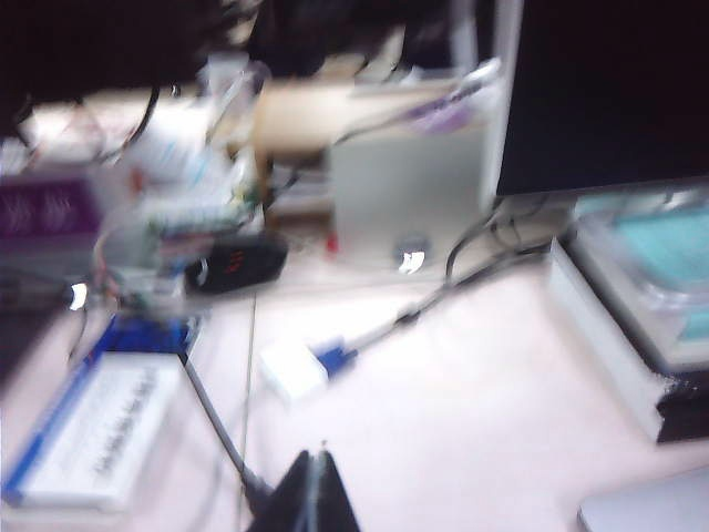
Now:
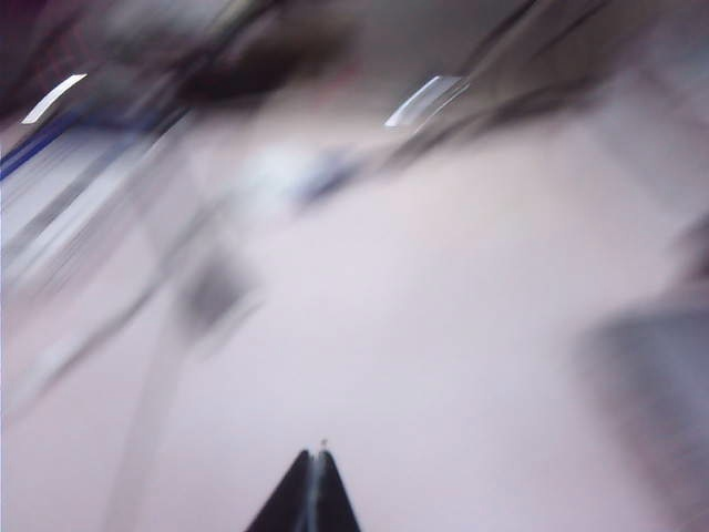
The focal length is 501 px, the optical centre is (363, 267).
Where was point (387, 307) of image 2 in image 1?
[408, 490]
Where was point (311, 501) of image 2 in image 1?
on the gripper
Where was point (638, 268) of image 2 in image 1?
[622, 424]
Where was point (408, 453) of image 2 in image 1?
out of view
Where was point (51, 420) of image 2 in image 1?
out of view
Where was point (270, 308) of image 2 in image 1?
hidden
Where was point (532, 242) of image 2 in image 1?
[529, 398]
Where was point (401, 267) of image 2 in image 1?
[418, 440]
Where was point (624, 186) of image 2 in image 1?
[608, 337]
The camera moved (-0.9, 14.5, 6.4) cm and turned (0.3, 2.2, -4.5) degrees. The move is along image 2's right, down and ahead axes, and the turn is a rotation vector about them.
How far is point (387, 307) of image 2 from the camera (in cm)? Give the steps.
Same point in image 1: (408, 490)
Lens distortion: small
With the camera's turn undone = (408, 490) rotated by (-0.3, -2.2, 4.5) degrees = (371, 495)
Disparity in y = 495 - 307 = 188 px
Pixels from centre = 495 - 267 = 228 px
Depth = (focal length · move down - pixels from centre · move ahead) / disparity = (501 · 14.5 - 228 · 6.4) / 188 = (7264.5 - 1459.2) / 188 = 5805.3 / 188 = 30.9 cm
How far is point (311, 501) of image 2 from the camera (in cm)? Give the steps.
Same point in image 1: it moves with the camera, so can't triangulate
Depth by eye ≈ 8.7 cm
